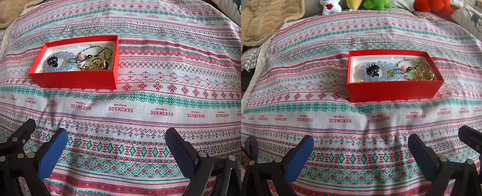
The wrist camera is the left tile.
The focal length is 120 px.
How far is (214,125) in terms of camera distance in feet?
0.583

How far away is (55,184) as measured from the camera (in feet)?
0.466

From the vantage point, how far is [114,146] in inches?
7.06

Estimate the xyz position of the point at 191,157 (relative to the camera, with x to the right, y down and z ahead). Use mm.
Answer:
(48, 40, 62)

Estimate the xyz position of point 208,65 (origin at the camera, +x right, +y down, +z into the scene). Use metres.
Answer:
(0.221, -0.080, 0.233)

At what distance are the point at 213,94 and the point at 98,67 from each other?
0.815 feet

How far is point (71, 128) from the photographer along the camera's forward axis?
20.1 cm

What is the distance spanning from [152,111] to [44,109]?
0.722 ft

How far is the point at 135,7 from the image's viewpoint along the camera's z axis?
32.2cm

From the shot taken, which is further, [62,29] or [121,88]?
[62,29]

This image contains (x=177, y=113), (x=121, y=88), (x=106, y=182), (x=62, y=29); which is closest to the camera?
(x=106, y=182)

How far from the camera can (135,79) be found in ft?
0.765

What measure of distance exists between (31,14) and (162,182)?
78.7 cm

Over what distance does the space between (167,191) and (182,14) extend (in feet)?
1.581

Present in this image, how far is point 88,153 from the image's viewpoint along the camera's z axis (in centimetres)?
17.5

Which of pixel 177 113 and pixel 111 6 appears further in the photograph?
pixel 111 6

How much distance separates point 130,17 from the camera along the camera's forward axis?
0.313 m

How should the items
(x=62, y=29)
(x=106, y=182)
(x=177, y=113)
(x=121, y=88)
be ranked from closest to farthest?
(x=106, y=182), (x=177, y=113), (x=121, y=88), (x=62, y=29)

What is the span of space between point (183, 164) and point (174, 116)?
0.134 m

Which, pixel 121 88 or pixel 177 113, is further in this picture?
pixel 121 88

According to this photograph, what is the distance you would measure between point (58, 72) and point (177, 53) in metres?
0.255

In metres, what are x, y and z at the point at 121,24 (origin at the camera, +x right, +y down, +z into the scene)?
(0.004, -0.204, 0.293)

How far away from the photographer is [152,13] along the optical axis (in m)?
0.314
